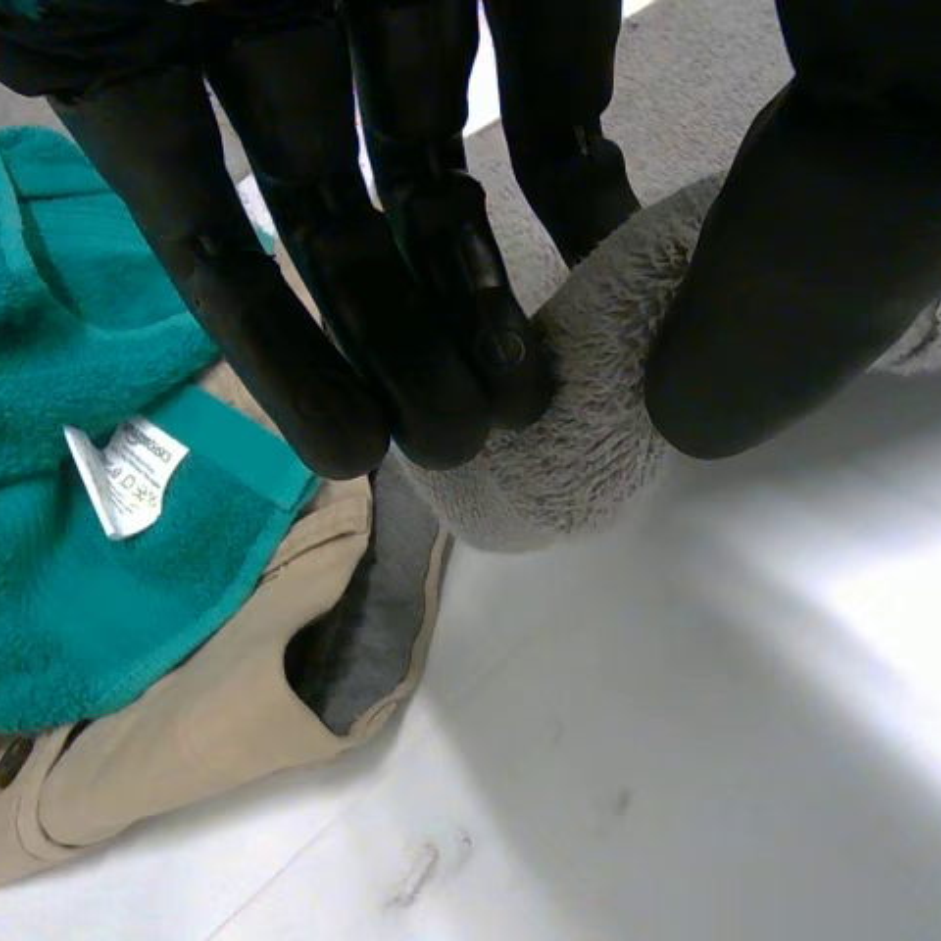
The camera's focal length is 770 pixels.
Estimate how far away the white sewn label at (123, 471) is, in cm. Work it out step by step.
Actual size: about 3.4 cm
Opposite edges: (87, 487), (183, 447)
Apparent size = sqrt((183 - 87)^2 + (487 - 447)^2) = 104 px
Depth = focal length * actual size / apparent size = 770 * 3.4 / 104 = 25.2 cm
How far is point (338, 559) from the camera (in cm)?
23.1
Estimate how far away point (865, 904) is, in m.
0.145
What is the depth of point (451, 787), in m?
0.190
